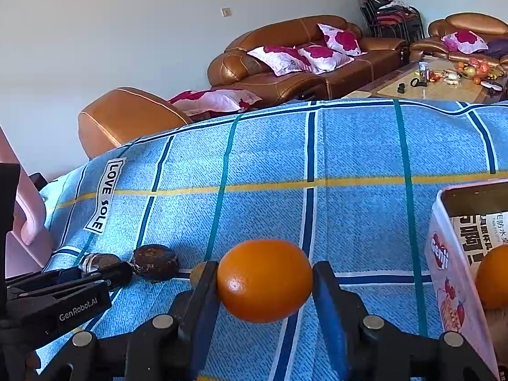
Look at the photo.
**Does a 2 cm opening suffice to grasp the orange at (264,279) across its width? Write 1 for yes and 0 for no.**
0

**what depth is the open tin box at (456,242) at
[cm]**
Roughly 11.1 cm.

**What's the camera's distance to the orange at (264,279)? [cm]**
Roughly 10.2 cm.

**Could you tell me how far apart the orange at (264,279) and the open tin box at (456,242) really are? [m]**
Roughly 0.095 m.

